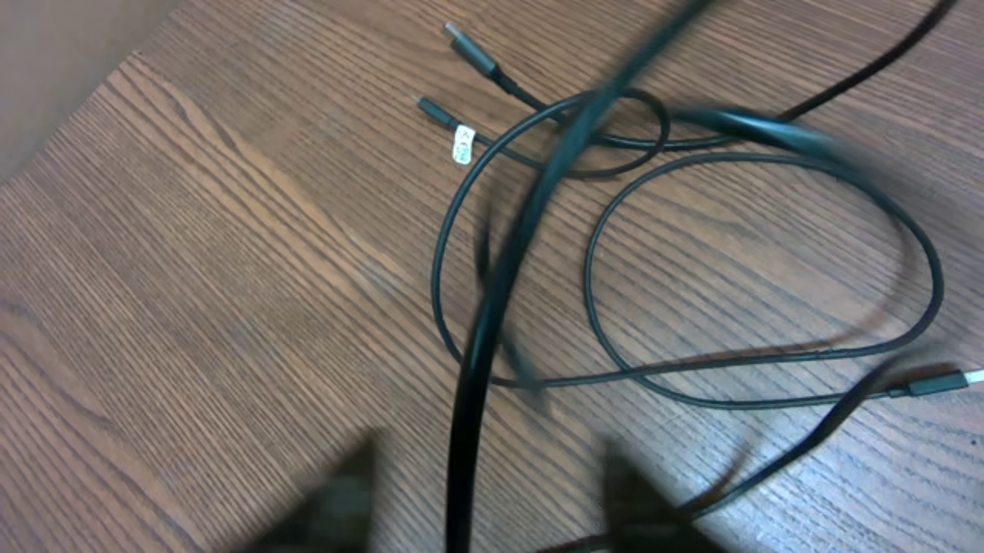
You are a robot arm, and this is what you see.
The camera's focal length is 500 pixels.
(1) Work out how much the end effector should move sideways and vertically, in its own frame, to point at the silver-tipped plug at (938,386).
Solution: 18.4 cm right and 5.7 cm down
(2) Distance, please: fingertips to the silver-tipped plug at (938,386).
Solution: 21.4 cm
